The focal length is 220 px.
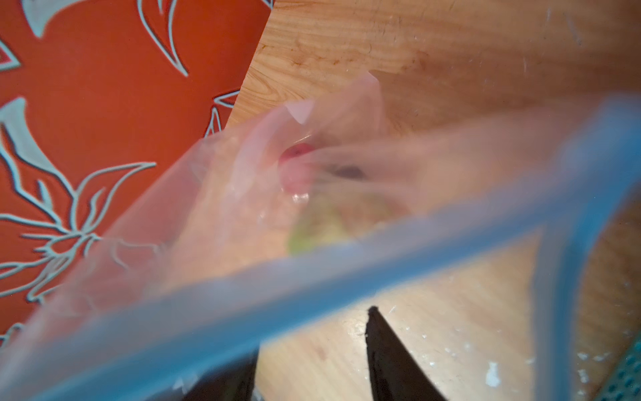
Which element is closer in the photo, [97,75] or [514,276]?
[514,276]

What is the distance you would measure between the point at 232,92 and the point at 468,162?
0.442 metres

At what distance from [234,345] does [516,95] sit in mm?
382

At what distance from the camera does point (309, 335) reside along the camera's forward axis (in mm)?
295

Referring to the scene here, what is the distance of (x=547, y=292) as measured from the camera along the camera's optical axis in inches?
7.45

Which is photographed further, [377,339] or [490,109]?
[490,109]

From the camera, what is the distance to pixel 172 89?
0.392m

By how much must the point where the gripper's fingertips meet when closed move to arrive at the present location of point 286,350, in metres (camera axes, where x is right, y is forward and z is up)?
(-0.035, 0.215, -0.152)

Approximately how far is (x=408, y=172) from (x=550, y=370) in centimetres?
19.3

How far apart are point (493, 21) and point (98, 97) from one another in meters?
0.510

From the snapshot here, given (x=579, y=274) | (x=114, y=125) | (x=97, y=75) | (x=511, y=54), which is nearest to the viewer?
(x=579, y=274)

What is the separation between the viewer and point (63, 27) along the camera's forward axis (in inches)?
10.94

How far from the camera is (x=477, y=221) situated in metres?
0.218

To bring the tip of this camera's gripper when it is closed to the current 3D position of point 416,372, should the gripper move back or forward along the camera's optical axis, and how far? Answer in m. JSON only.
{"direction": "back", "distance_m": 0.031}

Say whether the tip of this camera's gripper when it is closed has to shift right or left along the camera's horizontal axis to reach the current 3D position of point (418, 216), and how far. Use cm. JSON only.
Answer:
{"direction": "right", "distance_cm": 11.7}

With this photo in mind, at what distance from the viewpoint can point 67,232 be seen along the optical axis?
372 mm

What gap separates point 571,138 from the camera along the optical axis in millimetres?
191

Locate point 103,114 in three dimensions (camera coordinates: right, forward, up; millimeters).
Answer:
(-318, 341, 113)

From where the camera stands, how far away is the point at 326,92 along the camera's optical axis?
12.72 inches

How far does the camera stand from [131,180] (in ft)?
1.341

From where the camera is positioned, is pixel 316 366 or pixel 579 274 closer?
pixel 579 274

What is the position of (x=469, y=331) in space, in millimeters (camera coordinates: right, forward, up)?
(149, 212, -123)

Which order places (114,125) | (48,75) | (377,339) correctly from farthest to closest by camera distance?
1. (114,125)
2. (48,75)
3. (377,339)

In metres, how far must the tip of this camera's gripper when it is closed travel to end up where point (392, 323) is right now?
0.196

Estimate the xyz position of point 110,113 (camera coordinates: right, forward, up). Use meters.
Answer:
(-0.313, 0.346, 0.115)

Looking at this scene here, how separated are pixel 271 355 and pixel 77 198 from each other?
0.385 meters

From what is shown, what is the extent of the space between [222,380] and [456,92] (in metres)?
0.292
